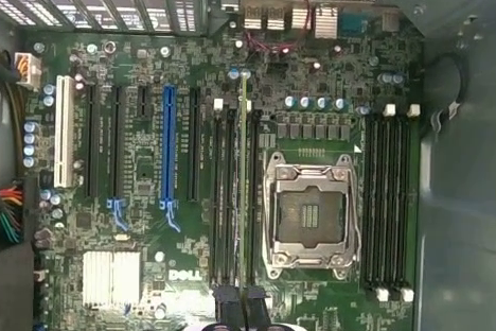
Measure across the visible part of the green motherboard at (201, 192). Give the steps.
Real size ≈ 30.4 cm
Endpoints: (42, 200), (415, 182)
Size in pixels = sqrt((415 - 42)^2 + (200 - 182)^2) = 373 px
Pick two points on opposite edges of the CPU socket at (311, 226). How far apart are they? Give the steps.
Real size ≈ 8.4 cm
Endpoints: (311, 164), (311, 267)
Size in pixels = 267 - 164 = 103 px
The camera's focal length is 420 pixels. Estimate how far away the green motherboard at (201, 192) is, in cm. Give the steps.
Distance from the camera = focal length * real size / size in pixels = 420 * 30.4 / 373 = 34.2 cm
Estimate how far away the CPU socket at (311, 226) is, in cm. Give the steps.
Distance from the camera = focal length * real size / size in pixels = 420 * 8.4 / 103 = 34.3 cm
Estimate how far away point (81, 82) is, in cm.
32.8
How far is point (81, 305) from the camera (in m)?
0.338
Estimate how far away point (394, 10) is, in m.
0.320
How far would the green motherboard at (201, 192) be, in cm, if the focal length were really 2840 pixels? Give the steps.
Distance from the camera = focal length * real size / size in pixels = 2840 * 30.4 / 373 = 231.5 cm
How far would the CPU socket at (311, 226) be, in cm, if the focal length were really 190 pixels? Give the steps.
Distance from the camera = focal length * real size / size in pixels = 190 * 8.4 / 103 = 15.5 cm
